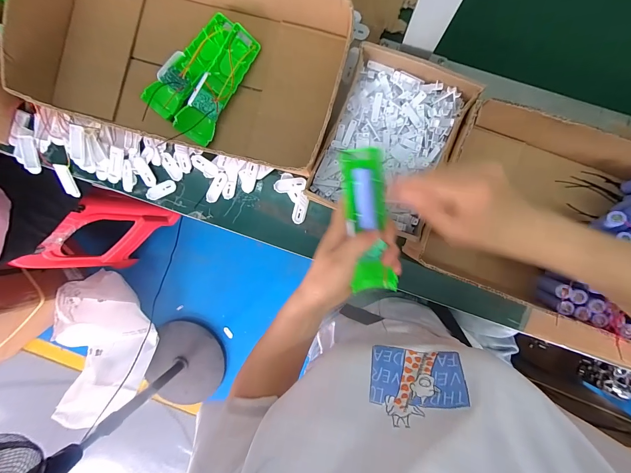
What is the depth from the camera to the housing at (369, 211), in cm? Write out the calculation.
Edge pixels: (362, 147), (374, 289)
Physical size across the line of sight ≈ 16.0 cm
Apparent size = √((374 - 362)² + (289 - 147)²) = 143 px
Focal length ≈ 290 px
Depth = focal length · physical size / apparent size = 290 · 16.0 / 143 = 32.4 cm
